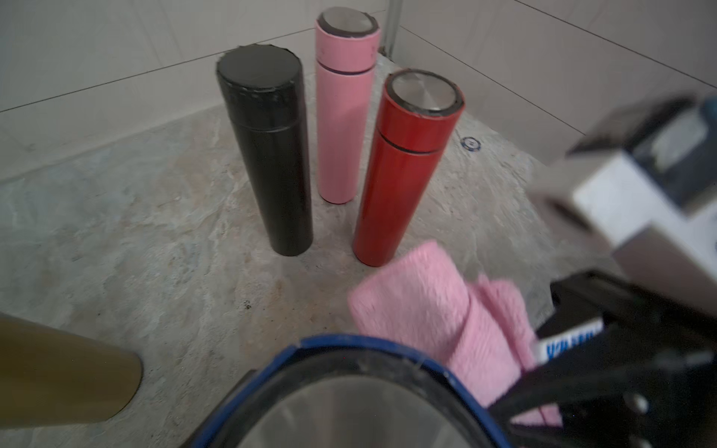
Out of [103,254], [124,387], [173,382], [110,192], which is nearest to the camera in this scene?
[124,387]

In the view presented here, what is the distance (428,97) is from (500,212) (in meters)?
0.322

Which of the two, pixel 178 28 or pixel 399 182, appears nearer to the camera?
pixel 399 182

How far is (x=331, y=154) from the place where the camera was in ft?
1.086

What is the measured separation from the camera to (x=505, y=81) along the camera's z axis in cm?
53.2

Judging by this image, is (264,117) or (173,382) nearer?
(264,117)

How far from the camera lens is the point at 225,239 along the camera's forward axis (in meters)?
0.358

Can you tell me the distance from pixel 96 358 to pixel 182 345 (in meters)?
0.076

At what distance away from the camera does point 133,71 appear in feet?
1.361

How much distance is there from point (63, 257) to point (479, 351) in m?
0.483

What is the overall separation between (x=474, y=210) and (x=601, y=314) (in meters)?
0.324

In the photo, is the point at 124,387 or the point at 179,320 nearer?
the point at 124,387

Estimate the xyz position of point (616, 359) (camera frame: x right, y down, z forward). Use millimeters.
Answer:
(108, 47, 100)

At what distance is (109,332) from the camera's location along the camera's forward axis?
28.8 cm

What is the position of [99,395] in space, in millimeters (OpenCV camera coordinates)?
(-220, 133, 221)

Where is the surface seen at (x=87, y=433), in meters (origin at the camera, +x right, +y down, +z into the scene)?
(-0.254, 0.181, 0.242)

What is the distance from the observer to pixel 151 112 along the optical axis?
466 millimetres

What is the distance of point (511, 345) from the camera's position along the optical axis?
0.124 meters

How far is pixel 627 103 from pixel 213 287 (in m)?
0.701

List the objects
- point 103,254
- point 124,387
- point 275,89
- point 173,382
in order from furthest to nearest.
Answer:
point 103,254 → point 173,382 → point 124,387 → point 275,89

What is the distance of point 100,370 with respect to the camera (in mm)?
220

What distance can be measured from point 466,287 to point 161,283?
14.07 inches

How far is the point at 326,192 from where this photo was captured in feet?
1.292
